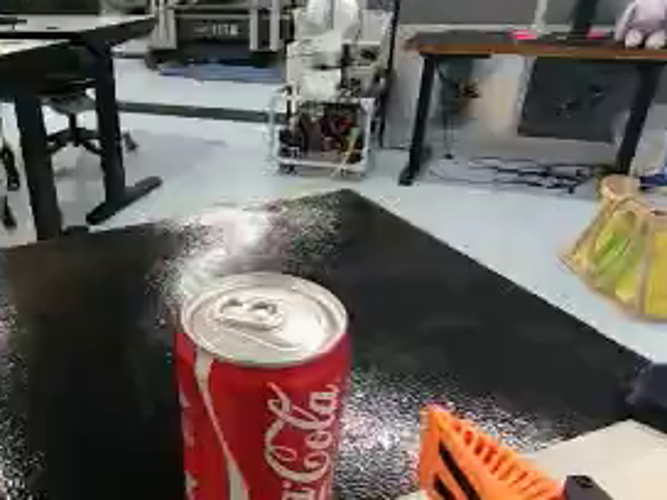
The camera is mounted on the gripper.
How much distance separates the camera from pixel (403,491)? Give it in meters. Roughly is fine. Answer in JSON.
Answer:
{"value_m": 0.27}
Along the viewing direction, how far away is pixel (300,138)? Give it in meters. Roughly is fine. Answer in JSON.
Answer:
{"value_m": 3.06}
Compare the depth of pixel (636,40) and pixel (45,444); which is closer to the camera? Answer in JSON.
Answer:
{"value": "pixel (45,444)"}
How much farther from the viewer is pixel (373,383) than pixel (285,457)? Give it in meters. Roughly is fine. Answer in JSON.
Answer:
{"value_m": 0.15}
